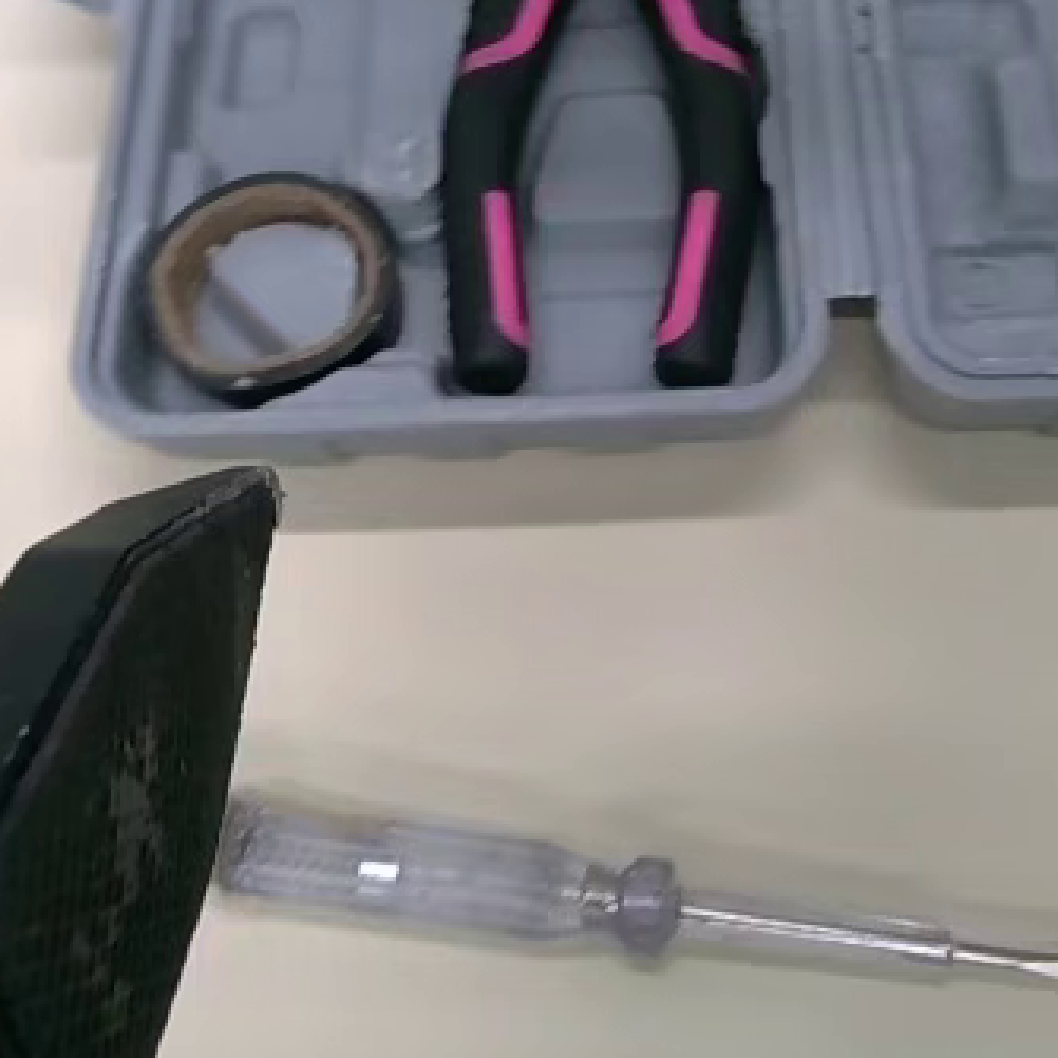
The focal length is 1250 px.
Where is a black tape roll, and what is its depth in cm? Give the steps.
Location: (264, 201)
Edge pixels: (153, 331), (394, 234)
Span in the image = √((394 − 153)² + (331 − 234)²) = 260 px
Physical span ≈ 4.2 cm
Distance = focal length × physical span ÷ span in the image = 1250 × 4.2 ÷ 260 = 20.2 cm
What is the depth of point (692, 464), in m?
0.207
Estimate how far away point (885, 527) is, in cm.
20.0
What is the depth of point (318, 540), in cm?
20.7
